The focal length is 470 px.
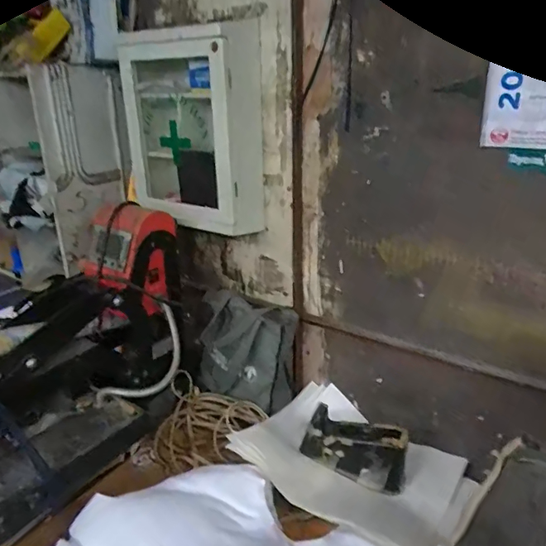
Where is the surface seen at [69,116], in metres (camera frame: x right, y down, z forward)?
(-0.419, -0.322, 0.965)

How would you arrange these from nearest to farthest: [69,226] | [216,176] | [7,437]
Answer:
[7,437] → [216,176] → [69,226]

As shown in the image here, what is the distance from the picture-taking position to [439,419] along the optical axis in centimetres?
100.9

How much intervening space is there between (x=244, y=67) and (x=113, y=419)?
2.317 feet

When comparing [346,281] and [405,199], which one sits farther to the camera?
[346,281]

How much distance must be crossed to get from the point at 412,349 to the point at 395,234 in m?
0.239

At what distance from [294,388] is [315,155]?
56.7 cm

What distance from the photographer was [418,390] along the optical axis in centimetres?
100.2

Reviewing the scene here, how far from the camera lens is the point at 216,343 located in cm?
105.5

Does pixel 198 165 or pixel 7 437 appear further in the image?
pixel 198 165

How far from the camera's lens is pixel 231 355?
1.044 meters

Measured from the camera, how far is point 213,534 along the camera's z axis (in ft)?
2.417

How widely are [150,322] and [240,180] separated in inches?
14.17

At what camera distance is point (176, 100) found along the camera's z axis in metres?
0.947

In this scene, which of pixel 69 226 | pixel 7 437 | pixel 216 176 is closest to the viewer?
pixel 7 437

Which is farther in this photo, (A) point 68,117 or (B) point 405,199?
(A) point 68,117

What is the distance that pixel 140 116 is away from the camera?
0.991 metres

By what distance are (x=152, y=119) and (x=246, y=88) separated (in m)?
0.221

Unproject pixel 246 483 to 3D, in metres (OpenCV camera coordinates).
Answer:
(-0.045, 0.363, 0.810)

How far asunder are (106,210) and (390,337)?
63.2cm

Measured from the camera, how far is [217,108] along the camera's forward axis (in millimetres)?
865

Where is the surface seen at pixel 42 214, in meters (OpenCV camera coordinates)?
(-0.500, -0.127, 1.020)

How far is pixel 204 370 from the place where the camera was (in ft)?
3.753
